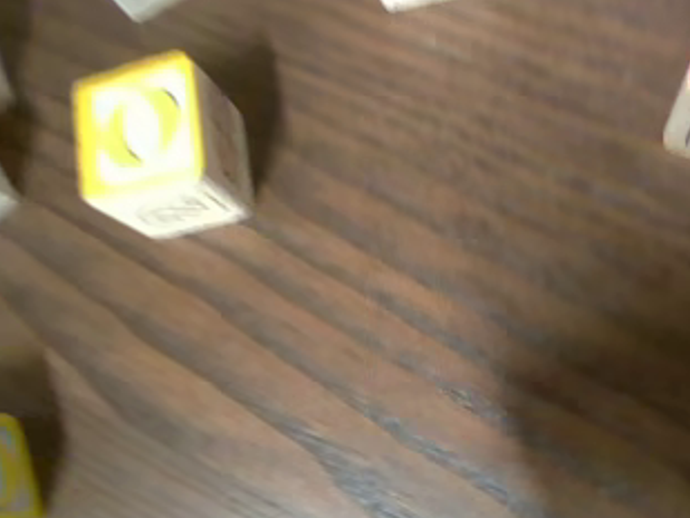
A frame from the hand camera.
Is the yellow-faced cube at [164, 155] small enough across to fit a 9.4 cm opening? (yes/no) Yes
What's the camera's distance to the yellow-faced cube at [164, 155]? Looking through the camera, the yellow-faced cube at [164, 155] is about 15.9 cm away.
